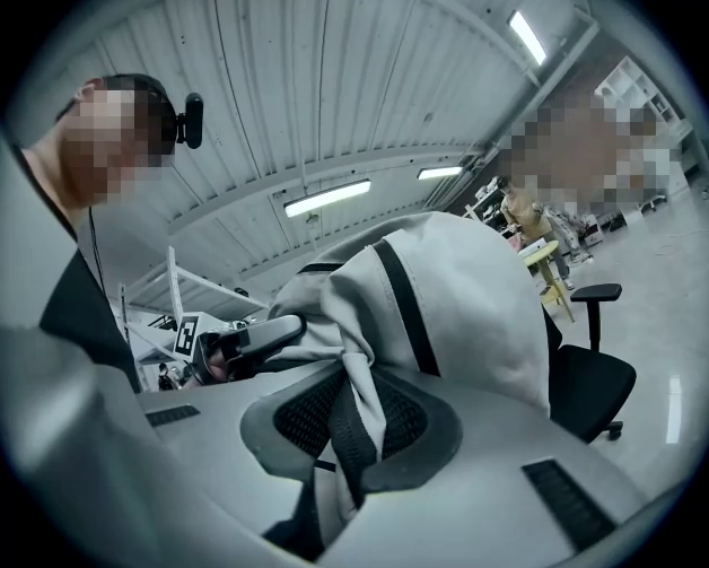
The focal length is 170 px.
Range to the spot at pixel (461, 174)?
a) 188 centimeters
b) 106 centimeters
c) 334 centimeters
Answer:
c
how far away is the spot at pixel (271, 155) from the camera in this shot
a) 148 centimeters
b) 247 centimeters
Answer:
a
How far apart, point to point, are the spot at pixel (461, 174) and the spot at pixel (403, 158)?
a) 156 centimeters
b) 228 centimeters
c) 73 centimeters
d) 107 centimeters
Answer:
b
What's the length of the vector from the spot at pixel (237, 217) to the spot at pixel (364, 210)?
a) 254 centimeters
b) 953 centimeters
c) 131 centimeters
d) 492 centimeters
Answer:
a
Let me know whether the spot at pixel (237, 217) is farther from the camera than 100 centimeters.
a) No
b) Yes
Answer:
b
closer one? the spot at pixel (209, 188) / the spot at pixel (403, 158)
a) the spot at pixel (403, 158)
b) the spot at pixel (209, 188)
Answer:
b
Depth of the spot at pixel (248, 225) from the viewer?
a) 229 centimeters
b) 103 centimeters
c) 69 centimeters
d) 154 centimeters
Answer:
a
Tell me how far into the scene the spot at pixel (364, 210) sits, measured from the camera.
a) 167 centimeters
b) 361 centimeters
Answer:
b
